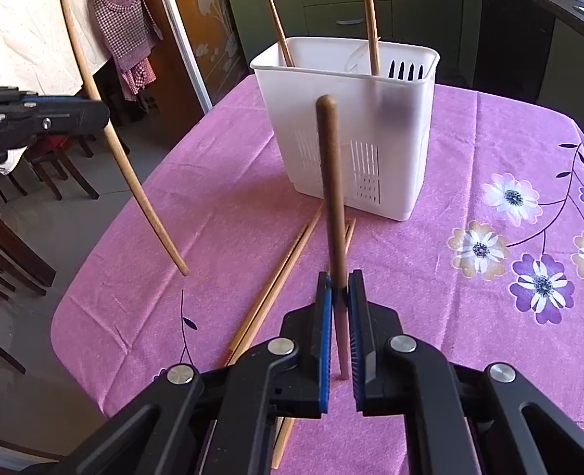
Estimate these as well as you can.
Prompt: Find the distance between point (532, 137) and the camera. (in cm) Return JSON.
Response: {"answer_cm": 32.6}

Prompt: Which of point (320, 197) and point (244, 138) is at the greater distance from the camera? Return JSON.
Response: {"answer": "point (244, 138)"}

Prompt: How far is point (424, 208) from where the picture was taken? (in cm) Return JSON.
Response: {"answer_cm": 30.6}

